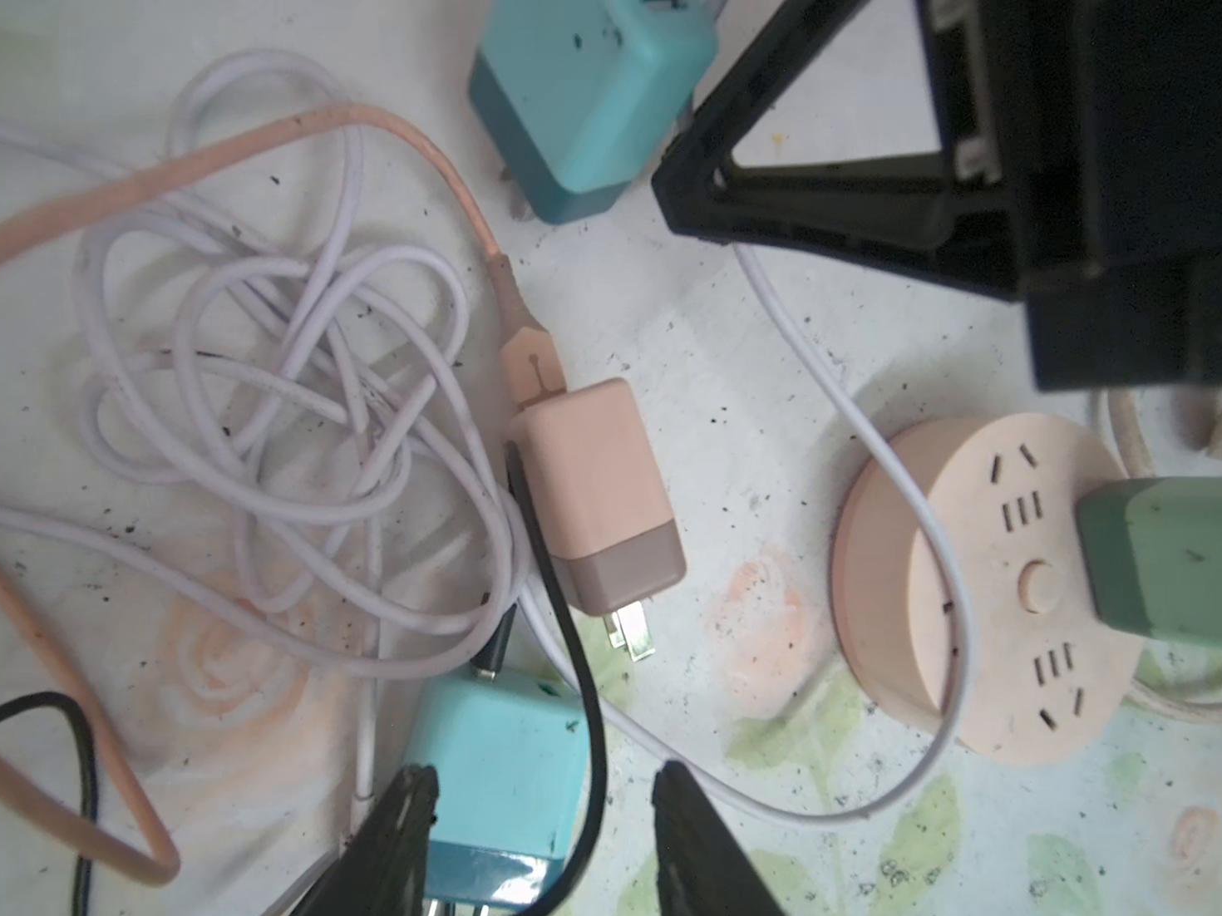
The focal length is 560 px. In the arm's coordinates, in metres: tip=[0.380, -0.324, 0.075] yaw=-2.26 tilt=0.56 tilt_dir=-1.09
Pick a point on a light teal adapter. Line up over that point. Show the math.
Light teal adapter: at (500, 770)
Spot straight below the gripper: (505, 732)
Offset right in the image ≈ -0.001 m
Offset up in the image ≈ -0.008 m
Image right, in the arm's axes = (cos(yaw), sin(yaw)) = (cos(-2.26), sin(-2.26)) = (-0.636, -0.772)
Image up, in the arm's axes = (-sin(yaw), cos(yaw)) = (0.772, -0.636)
Move = offset right × image right + offset up × image up = -0.001 × (-0.636, -0.772) + (-0.008) × (0.772, -0.636) = (-0.006, 0.006) m
Goal = tip + move = (0.380, -0.324) + (-0.006, 0.006) = (0.374, -0.318) m
Length of the move = √((-0.006)² + 0.006²) = 0.008 m
Lined up to begin with (within 0.02 m)? 0.008 < 0.02, so yes
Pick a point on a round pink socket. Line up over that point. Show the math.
Round pink socket: at (993, 674)
Spot straight below the gripper: (505, 732)
Offset right in the image ≈ 0.147 m
Offset up in the image ≈ 0.001 m
Image right, in the arm's axes = (cos(yaw), sin(yaw)) = (cos(-2.26), sin(-2.26)) = (-0.636, -0.772)
Image up, in the arm's axes = (-sin(yaw), cos(yaw)) = (0.772, -0.636)
Move = offset right × image right + offset up × image up = 0.147 × (-0.636, -0.772) + 0.001 × (0.772, -0.636) = (-0.093, -0.114) m
Goal = tip + move = (0.380, -0.324) + (-0.093, -0.114) = (0.287, -0.438) m
Length of the move = √((-0.093)² + (-0.114)²) = 0.147 m
Lined up to begin with (within 0.02 m)? 0.147 ≥ 0.02, so no
